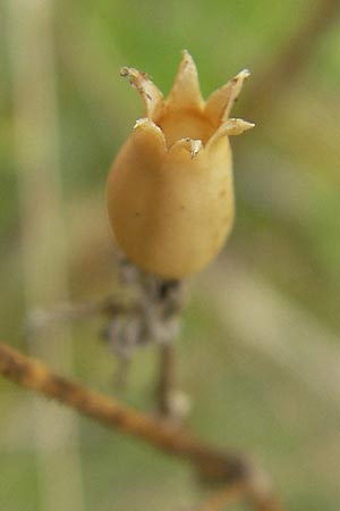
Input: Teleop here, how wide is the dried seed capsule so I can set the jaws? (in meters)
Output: 0.007
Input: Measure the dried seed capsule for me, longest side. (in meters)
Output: 0.012
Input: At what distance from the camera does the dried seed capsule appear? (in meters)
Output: 0.084
